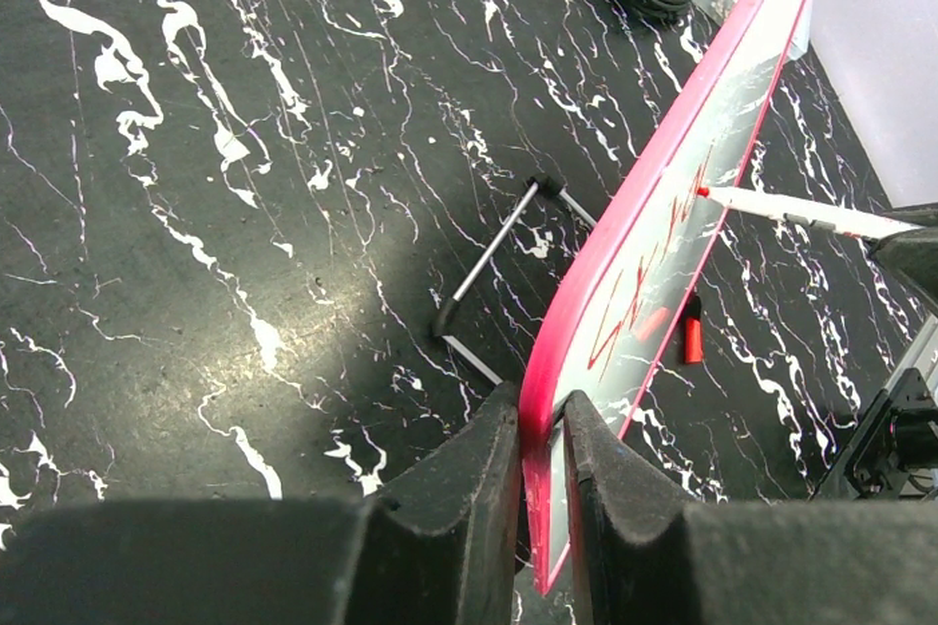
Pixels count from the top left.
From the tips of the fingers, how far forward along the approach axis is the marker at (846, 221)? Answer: Roughly 9.8 centimetres.
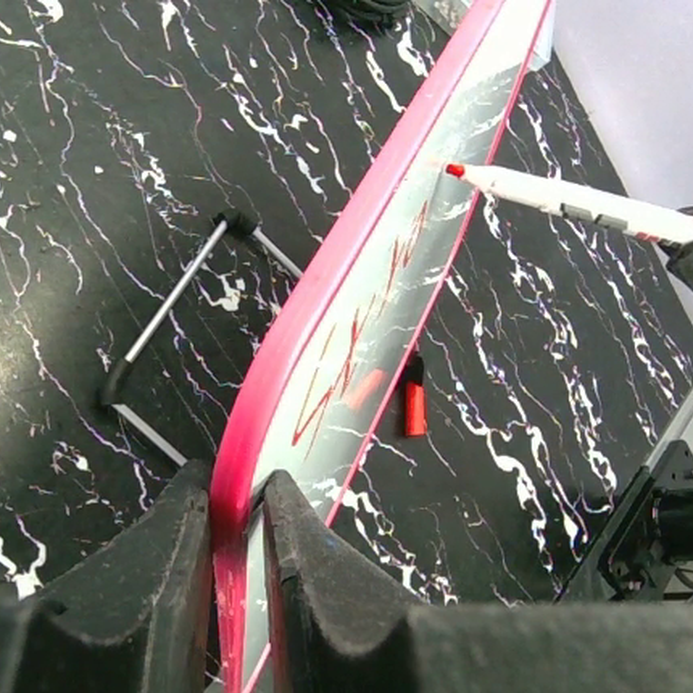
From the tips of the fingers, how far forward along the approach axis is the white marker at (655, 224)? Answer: Roughly 9.4 centimetres.
